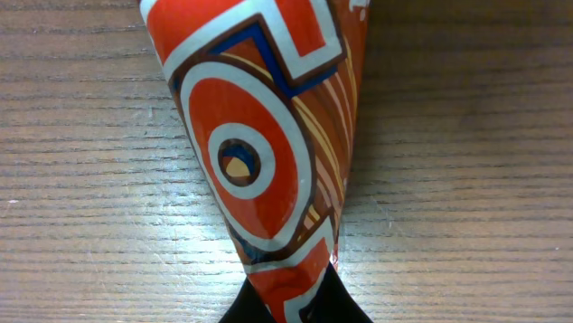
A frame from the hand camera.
Query: what's the real distance the surface at (62, 240) to the surface at (428, 138)
Give it in metres.
Result: 0.121 m.
Query: is the camera less than 0.11 m away from the surface at (136, 101)
True or false?
Result: True.
Query: Quick check: how far is the surface at (397, 116) from the surface at (260, 244)? Give it in metres.
Result: 0.049 m.
Query: Compute the depth of the surface at (152, 213) in camera coordinates. Give it in metres.
Result: 0.093 m.
Query: From the camera's point of view, is the surface at (397, 116) more than 0.06 m away? True or false?
Result: True.
Query: What's the camera depth reading for the surface at (260, 244)? Give it in metres.
Result: 0.060 m.
